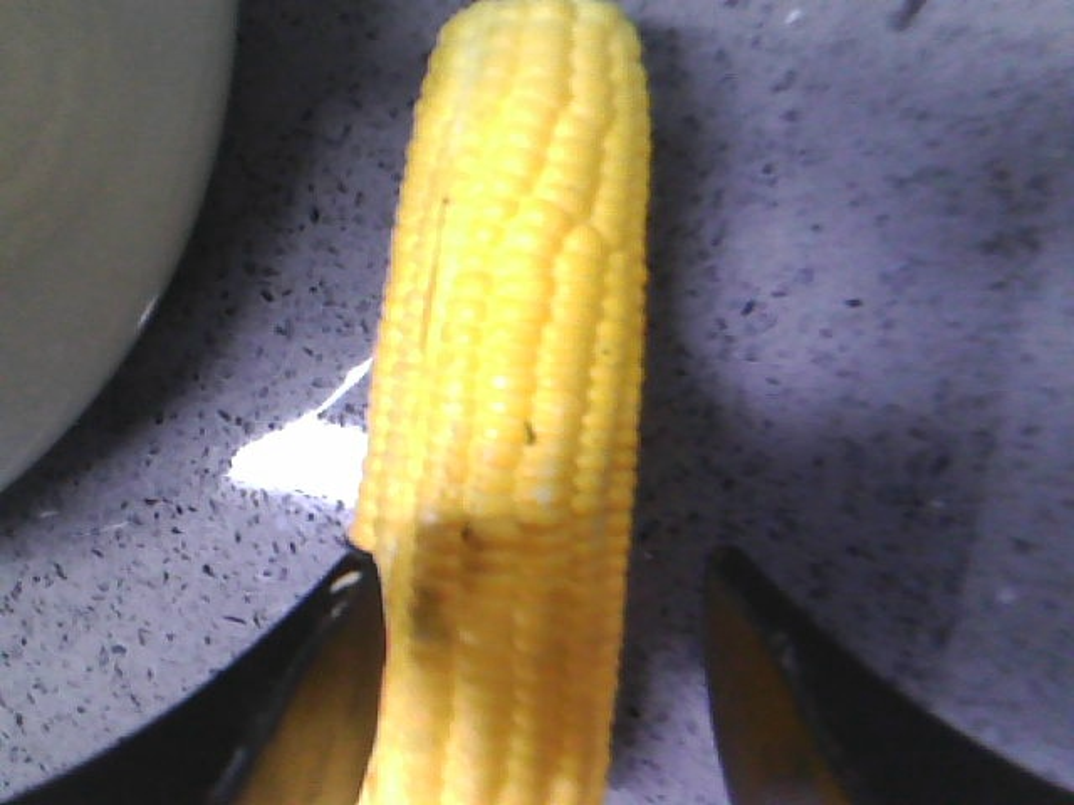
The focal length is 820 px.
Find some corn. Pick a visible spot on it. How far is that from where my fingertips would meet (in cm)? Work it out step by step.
Where the fingertips would meet: pixel (548, 607), depth: about 11.7 cm
Corn: pixel (497, 495), depth: about 12.4 cm
Ahead = object depth - fingertip depth = 12.4 - 11.7 = 0.7 cm
Right of the fingertips: about -0.8 cm
Down from the fingertips: about -1.5 cm
Distance = sqrt(ahead^2 + right^2 + down^2) = sqrt(0.7^2 + (-0.8)^2 + (-1.5)^2) = 1.8 cm
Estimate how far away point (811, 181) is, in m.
0.160
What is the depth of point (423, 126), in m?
0.134
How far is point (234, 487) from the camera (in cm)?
17.6
